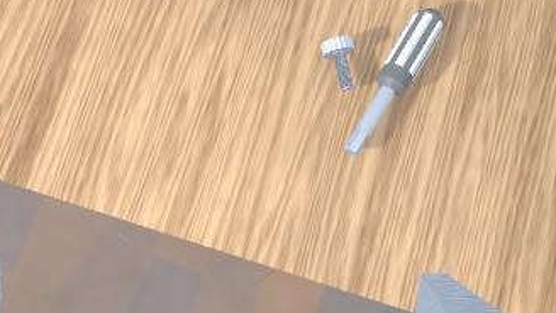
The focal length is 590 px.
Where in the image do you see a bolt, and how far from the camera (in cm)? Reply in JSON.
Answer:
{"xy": [339, 58], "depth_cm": 27.1}

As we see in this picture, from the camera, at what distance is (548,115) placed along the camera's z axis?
29.5 cm

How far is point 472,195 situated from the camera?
0.28m

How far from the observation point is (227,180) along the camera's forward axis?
26.2 cm

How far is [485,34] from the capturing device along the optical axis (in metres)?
0.30

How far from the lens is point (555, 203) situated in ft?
0.95

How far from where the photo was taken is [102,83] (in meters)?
0.26

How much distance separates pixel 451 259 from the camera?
0.903 feet

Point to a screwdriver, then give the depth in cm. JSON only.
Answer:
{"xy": [399, 70], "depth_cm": 26.9}

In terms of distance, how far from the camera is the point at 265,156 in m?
0.27
